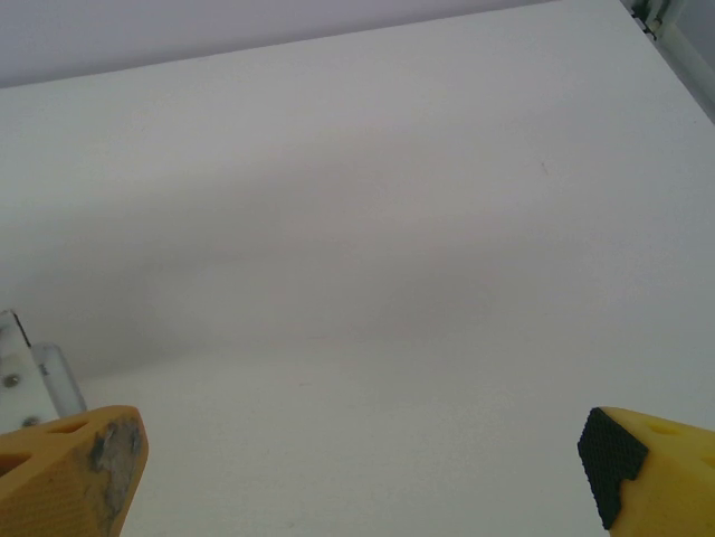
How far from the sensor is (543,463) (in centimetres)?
25.6

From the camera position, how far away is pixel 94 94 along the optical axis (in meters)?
0.474

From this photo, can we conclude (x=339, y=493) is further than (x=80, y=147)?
No

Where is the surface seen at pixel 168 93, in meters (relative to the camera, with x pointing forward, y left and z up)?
(0.464, 0.206, 0.187)

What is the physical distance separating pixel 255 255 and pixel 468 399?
0.193 m

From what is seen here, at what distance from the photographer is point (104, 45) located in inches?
18.84

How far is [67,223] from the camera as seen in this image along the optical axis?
38.5 centimetres

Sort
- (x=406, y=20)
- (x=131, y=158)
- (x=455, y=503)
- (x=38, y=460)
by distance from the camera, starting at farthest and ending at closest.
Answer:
(x=406, y=20)
(x=131, y=158)
(x=455, y=503)
(x=38, y=460)

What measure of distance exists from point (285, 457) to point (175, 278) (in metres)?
0.166

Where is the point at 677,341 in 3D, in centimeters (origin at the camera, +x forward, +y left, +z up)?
(28.5, -21.0, -4.9)

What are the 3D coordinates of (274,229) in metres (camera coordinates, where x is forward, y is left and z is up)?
(0.360, 0.071, 0.031)

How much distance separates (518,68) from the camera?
43.5cm

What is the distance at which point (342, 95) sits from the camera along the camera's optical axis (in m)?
0.438

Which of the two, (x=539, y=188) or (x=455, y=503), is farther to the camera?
(x=539, y=188)

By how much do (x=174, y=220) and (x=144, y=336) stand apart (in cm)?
10.5

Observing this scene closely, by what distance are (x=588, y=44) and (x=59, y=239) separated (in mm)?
543

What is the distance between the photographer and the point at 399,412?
0.278 metres

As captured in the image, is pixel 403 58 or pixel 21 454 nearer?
pixel 21 454

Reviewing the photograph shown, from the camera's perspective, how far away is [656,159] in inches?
14.28

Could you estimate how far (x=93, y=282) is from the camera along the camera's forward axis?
1.149 feet

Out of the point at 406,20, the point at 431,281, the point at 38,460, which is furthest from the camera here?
the point at 406,20

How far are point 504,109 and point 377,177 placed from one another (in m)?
0.143

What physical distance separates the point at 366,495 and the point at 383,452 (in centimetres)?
2.6
